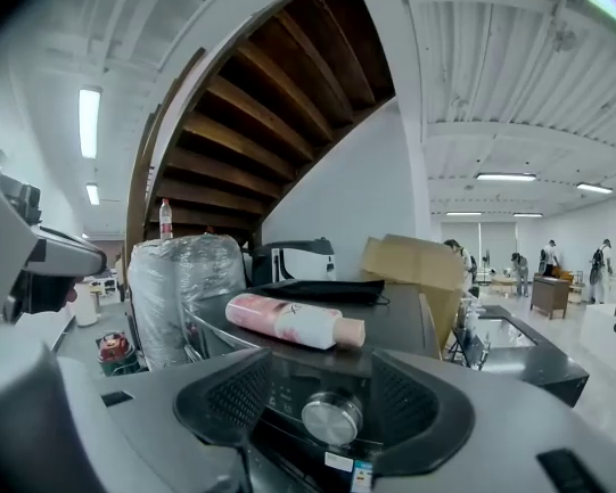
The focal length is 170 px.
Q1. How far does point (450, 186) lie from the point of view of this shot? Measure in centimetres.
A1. roughly 287.8 centimetres

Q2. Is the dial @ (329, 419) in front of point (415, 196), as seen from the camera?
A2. yes

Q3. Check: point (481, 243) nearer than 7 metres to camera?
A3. yes

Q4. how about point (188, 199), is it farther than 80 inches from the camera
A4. no

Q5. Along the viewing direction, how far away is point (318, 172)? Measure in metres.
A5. roughly 1.711 metres

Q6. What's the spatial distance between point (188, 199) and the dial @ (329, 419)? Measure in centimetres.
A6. roughly 163.1 centimetres

